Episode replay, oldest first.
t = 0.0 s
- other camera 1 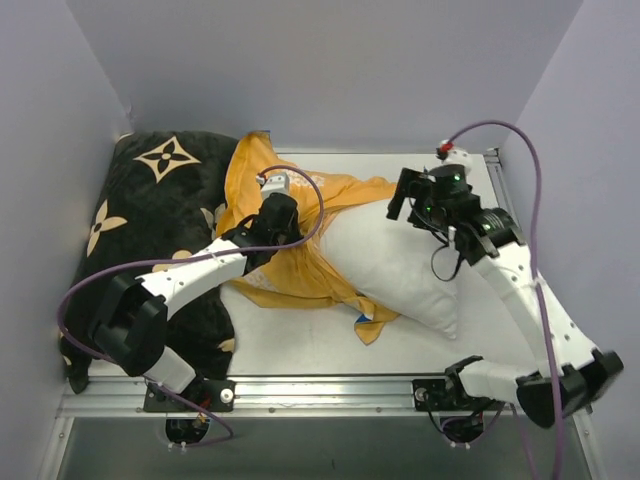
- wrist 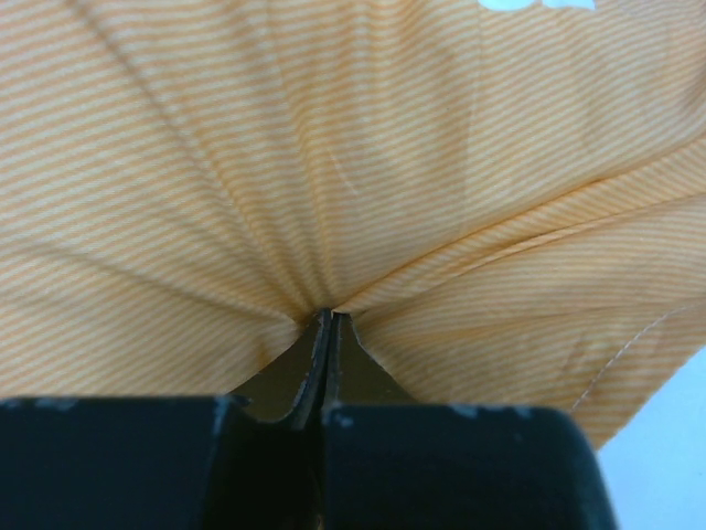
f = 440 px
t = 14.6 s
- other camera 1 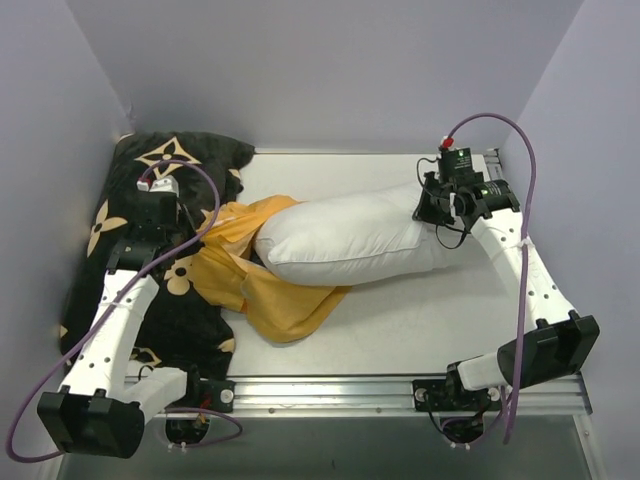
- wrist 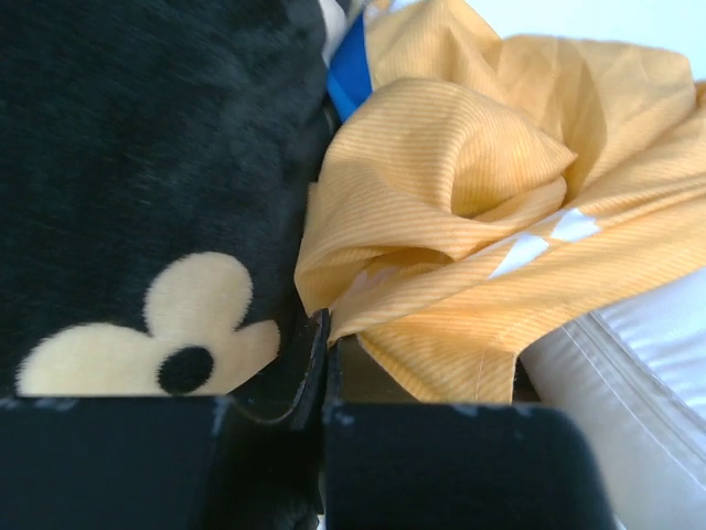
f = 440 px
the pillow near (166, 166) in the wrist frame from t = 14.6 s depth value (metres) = 0.18
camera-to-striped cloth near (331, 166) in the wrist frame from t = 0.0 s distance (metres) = 0.17
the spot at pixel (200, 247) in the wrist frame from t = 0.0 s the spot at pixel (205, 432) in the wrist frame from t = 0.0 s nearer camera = spot at pixel (205, 432) in the wrist frame from t = 0.0 s
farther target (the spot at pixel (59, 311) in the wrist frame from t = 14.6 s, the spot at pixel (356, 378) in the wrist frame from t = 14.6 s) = spot at pixel (59, 311) in the wrist frame from t = 14.6 s
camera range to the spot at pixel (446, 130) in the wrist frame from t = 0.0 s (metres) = 0.17
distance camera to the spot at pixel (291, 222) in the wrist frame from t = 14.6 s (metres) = 0.23
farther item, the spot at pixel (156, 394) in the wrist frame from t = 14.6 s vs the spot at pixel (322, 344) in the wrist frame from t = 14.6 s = spot at pixel (156, 394) in the wrist frame from t = 14.6 s
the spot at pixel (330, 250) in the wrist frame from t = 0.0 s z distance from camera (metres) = 0.17
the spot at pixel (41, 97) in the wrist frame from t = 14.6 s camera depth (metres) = 0.16
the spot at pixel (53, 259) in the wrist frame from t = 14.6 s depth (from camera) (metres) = 0.17
